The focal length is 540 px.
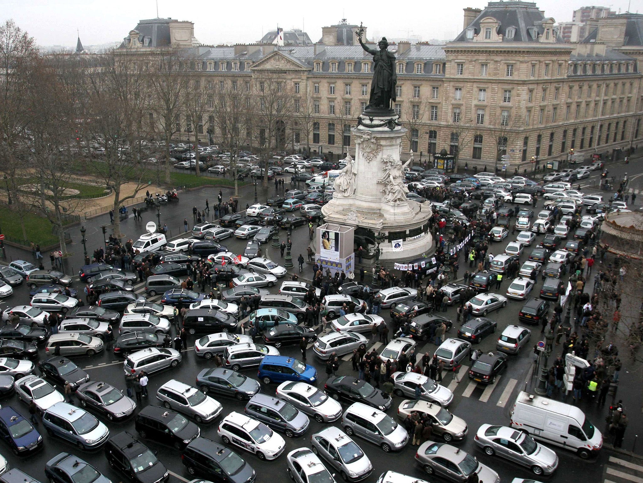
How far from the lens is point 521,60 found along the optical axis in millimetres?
66812

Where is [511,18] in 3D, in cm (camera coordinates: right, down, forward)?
(2353, -2758, 6712)

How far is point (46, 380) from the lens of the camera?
2605 centimetres

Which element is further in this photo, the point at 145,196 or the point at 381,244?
the point at 145,196

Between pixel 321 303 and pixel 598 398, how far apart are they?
15604 millimetres

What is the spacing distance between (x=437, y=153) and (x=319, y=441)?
61.2m

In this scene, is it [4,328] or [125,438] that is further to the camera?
[4,328]

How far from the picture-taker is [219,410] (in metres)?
22.8

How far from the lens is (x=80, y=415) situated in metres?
21.5

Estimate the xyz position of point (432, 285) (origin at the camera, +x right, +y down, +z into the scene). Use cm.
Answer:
(710, 280, 3462)

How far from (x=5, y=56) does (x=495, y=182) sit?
52111 millimetres

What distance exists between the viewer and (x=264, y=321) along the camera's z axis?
30.2 metres

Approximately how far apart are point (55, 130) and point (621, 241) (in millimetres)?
43910

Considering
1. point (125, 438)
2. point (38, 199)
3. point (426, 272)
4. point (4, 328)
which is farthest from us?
point (38, 199)

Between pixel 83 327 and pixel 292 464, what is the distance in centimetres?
1604

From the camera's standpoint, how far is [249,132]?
67.5 m

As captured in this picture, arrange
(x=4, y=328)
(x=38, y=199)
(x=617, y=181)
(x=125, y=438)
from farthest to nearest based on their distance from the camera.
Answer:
1. (x=617, y=181)
2. (x=38, y=199)
3. (x=4, y=328)
4. (x=125, y=438)

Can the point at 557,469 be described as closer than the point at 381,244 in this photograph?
Yes

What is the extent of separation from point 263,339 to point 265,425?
8.55 m

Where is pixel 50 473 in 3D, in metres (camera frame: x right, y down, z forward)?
(-9.48, 8.08, 18.91)

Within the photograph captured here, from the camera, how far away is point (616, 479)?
19609mm

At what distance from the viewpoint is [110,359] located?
1097 inches

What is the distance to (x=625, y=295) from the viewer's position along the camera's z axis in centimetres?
2783
